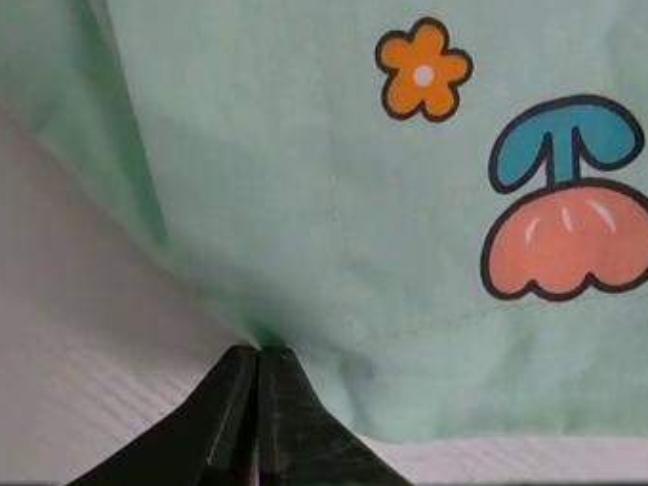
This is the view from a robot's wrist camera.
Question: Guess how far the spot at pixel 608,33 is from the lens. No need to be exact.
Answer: approximately 13 centimeters

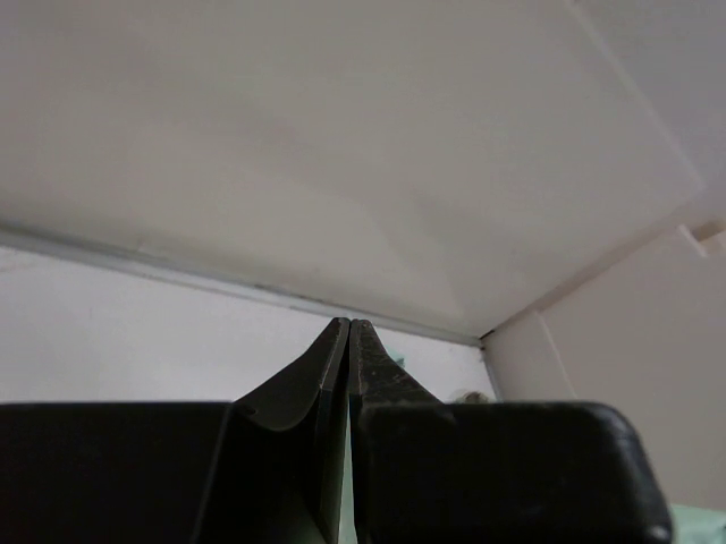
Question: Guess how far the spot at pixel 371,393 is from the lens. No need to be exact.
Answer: approximately 8 centimeters

